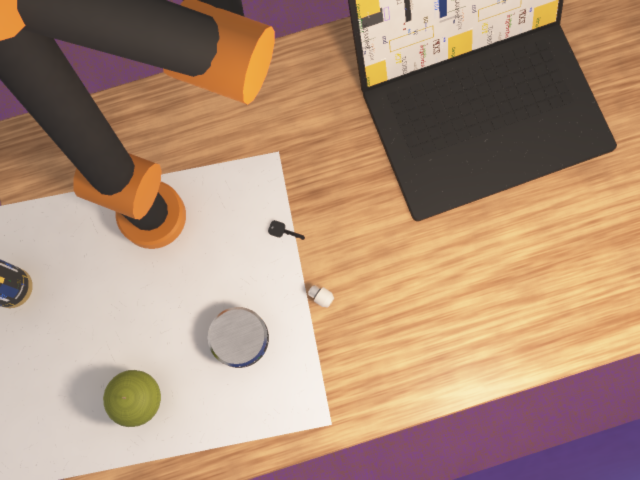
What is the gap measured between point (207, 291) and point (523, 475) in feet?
2.320

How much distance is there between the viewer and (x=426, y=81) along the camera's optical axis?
1182 millimetres

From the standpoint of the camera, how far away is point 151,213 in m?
1.059

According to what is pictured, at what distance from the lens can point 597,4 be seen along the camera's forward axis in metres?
1.216

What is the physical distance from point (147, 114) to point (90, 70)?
788 mm

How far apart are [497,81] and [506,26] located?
0.083m

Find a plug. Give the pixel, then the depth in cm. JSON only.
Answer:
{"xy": [321, 296], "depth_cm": 110.2}

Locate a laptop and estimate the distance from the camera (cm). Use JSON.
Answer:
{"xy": [473, 96], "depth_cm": 117.4}

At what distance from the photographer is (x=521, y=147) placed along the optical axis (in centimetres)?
115.6

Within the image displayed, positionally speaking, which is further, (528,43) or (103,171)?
(528,43)

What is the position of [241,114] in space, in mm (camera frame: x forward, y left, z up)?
(1192, 122, 195)

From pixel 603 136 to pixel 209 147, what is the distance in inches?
23.60

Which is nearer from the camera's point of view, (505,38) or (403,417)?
(403,417)

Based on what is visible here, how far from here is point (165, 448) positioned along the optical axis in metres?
1.085

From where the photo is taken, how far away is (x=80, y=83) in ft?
2.404

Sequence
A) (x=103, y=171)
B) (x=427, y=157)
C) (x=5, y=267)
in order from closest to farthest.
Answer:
(x=103, y=171), (x=5, y=267), (x=427, y=157)

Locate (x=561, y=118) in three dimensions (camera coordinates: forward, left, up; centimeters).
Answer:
(116.4, -36.7, 18.5)

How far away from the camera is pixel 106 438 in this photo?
109.1cm

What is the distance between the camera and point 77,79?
28.49 inches
